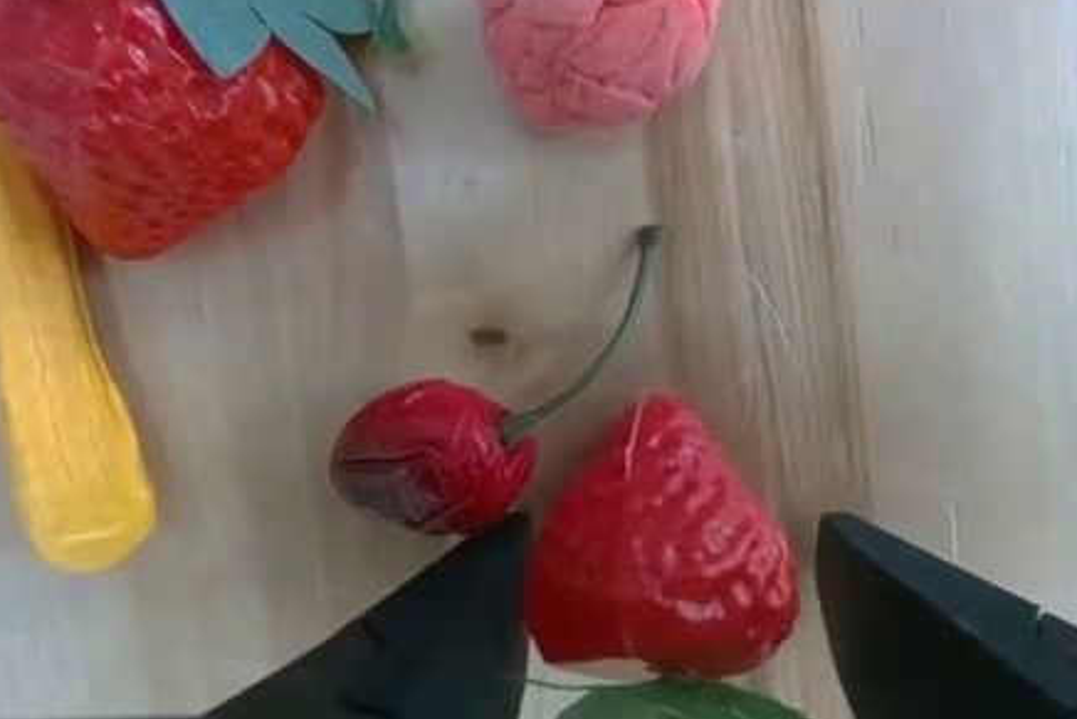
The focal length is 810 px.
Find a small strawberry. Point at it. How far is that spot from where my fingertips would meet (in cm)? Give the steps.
Where the fingertips would meet: at (696, 548), depth ≈ 10.9 cm
Small strawberry: at (663, 574), depth ≈ 8.9 cm
Forward = object depth - fingertip depth = 8.9 - 10.9 = -2.0 cm
Right of the fingertips ≈ -0.6 cm
Down from the fingertips ≈ 0.0 cm
Total distance = √(forward² + right² + down²) = √((-2.0)² + (-0.6)² + 0.0²) = 2.1 cm
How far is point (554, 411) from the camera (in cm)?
10.8
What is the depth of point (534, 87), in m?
0.089
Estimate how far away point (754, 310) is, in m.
0.108
